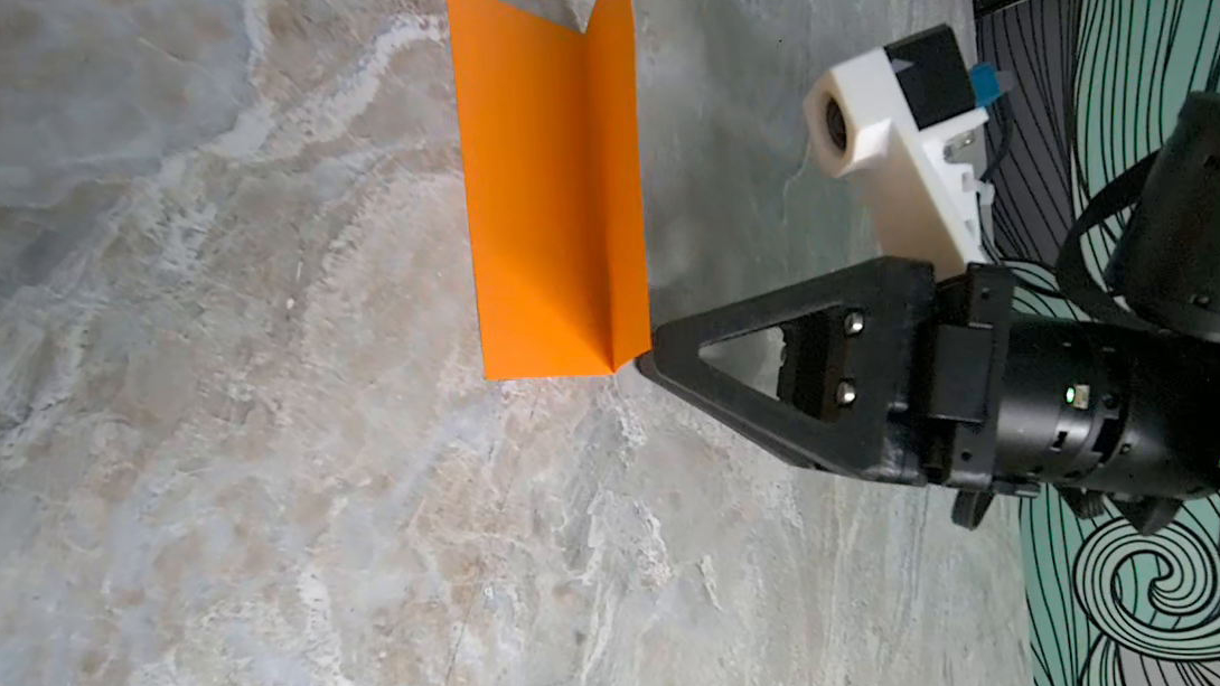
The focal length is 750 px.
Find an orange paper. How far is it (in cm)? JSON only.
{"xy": [546, 86], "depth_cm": 26.7}
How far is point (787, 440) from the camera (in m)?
0.256
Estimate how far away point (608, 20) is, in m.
0.255
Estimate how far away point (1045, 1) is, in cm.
66.3
